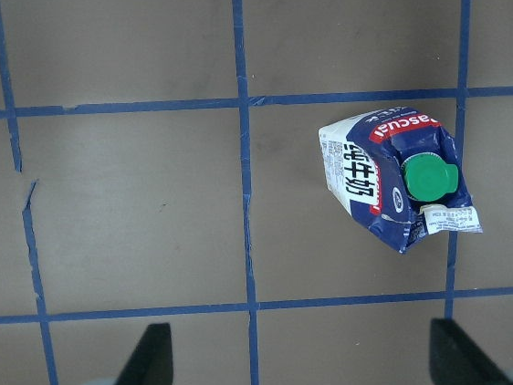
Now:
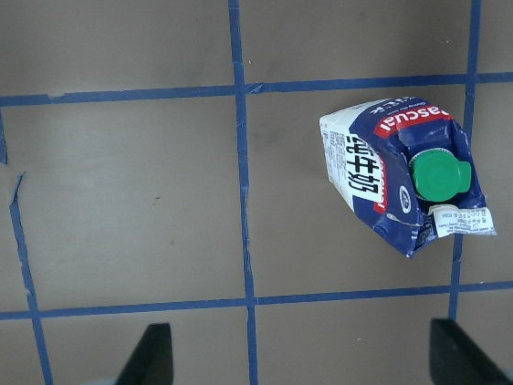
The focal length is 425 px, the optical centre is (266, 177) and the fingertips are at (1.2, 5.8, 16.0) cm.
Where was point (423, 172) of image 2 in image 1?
[414, 174]
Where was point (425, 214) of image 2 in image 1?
[417, 214]
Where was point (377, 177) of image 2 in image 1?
[372, 181]
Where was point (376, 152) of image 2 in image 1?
[371, 158]
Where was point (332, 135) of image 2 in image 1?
[330, 144]
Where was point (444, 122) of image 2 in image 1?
[433, 129]
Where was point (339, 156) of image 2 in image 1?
[337, 163]
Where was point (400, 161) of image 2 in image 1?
[393, 164]
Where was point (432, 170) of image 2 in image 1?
[422, 172]
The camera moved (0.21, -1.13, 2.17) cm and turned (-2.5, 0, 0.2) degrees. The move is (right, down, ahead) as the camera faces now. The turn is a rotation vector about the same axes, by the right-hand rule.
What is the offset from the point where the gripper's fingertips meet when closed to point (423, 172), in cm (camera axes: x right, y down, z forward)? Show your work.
Match in image 1: (414, 174)
Lens distortion: small
Without the rotation = (414, 174) rotated by (2.5, 0, -0.2) degrees = (414, 155)
Shift in y = 155 - 172 = -17 px
Pixels from centre = 155 - 177 = -22 px
Depth = (focal length * move down - pixels from centre * move ahead) / shift = (425 * (-1.13) - (-22) * 2.17) / (-17) = (-480.25 - (-47.74)) / (-17) = -432.51 / (-17) = 25.4 cm
Right of the camera = (x - centre x) * depth / focal length = (423 - 266) * 25.4 / 425 = 9.4 cm
Down from the camera = (y - centre y) * depth / focal length = (172 - 177) * 25.4 / 425 = -0.3 cm
Offset = (right, down, depth) - fingertips = (9.4, -0.3, 25.4) - (1.2, 5.8, 16.0) = (8.2, -6.1, 9.4) cm
Is that point where the fingertips would close? no
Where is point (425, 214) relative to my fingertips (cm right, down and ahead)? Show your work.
Match in image 1: (417, 214)
Lens distortion: small
Without the rotation = (417, 214) rotated by (2.5, 0, -0.2) degrees = (417, 195)
Shift in y = 195 - 214 = -19 px
Pixels from centre = 195 - 177 = 18 px
Depth = (focal length * move down - pixels from centre * move ahead) / shift = (425 * (-1.13) - 18 * 2.17) / (-19) = (-480.25 - 39.06) / (-19) = -519.31 / (-19) = 27.3 cm
Right of the camera = (x - centre x) * depth / focal length = (425 - 266) * 27.3 / 425 = 10.2 cm
Down from the camera = (y - centre y) * depth / focal length = (214 - 177) * 27.3 / 425 = 2.4 cm
Offset = (right, down, depth) - fingertips = (10.2, 2.4, 27.3) - (1.2, 5.8, 16.0) = (9.0, -3.4, 11.3) cm
Is that point where the fingertips would close? no
